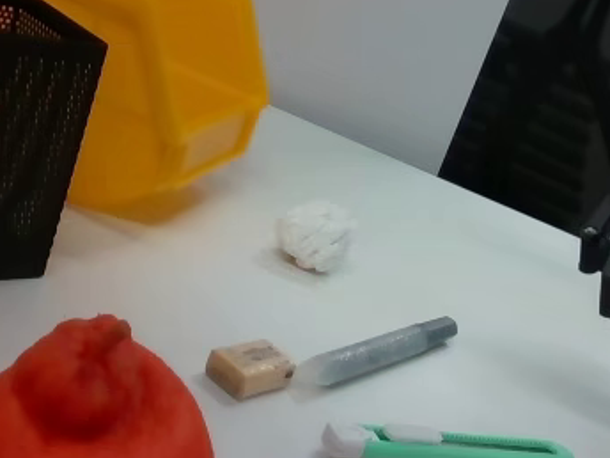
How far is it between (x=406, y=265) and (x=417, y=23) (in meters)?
0.295

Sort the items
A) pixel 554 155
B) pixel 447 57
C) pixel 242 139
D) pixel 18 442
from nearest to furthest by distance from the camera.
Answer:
pixel 18 442, pixel 242 139, pixel 447 57, pixel 554 155

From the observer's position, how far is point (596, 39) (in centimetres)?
175.9

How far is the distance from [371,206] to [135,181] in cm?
22.5

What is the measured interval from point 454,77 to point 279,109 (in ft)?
0.480

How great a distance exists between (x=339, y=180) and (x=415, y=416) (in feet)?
1.003

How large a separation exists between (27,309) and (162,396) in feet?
0.545

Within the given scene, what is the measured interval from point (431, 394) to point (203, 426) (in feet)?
0.690

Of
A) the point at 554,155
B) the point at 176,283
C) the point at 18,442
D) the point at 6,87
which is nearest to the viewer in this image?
the point at 18,442

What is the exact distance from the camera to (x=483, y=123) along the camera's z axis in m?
1.789

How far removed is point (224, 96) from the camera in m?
0.644

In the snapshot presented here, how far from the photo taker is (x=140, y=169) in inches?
21.27

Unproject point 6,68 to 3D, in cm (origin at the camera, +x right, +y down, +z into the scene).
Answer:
(-11.4, -6.2, 41.6)

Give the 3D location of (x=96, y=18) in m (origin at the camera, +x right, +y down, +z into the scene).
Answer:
(-0.101, -0.102, 0.523)

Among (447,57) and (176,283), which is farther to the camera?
(447,57)

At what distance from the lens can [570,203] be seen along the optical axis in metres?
1.725

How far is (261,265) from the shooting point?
0.572 m

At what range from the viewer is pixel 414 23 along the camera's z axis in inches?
34.31

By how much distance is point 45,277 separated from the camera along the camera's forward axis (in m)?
0.480

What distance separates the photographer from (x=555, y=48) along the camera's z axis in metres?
1.768

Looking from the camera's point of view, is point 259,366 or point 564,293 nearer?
point 259,366

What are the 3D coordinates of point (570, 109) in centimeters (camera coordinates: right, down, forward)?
(42.8, -19.4, 173.2)

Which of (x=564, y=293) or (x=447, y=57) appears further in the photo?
(x=447, y=57)
